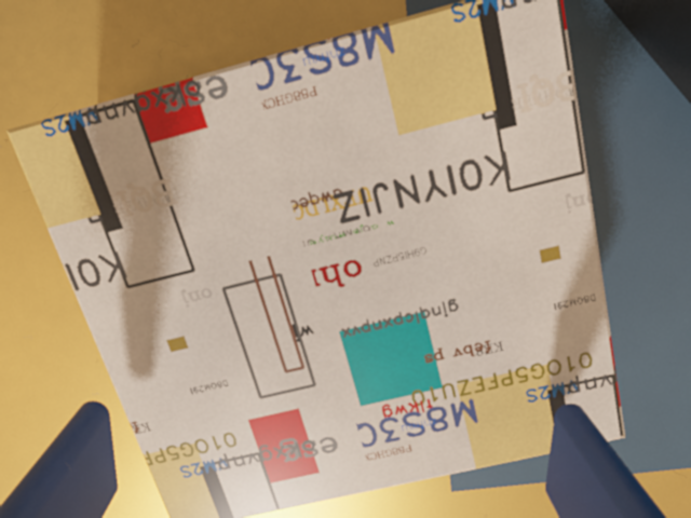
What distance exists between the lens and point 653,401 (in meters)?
0.17

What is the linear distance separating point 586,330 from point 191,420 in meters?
0.09

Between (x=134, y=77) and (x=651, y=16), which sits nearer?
(x=651, y=16)

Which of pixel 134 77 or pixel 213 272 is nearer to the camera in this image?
pixel 213 272

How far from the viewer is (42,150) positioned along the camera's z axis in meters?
0.11

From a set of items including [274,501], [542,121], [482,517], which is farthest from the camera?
[482,517]

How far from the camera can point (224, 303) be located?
121 millimetres

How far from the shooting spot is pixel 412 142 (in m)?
0.11

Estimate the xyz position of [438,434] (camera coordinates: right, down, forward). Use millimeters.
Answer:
(21, 39, 129)

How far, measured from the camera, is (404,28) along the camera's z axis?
0.10m

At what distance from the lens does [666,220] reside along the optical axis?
15.7cm

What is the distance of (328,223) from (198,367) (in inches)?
1.70

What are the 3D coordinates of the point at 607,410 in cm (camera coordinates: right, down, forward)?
(5.8, 3.4, 12.7)

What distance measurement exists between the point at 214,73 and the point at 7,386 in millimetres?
127

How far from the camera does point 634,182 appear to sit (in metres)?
0.15

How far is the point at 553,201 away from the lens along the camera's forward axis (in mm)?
114

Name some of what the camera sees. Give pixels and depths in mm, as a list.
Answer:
- box (339, 259): 118 mm

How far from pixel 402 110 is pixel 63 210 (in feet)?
0.23
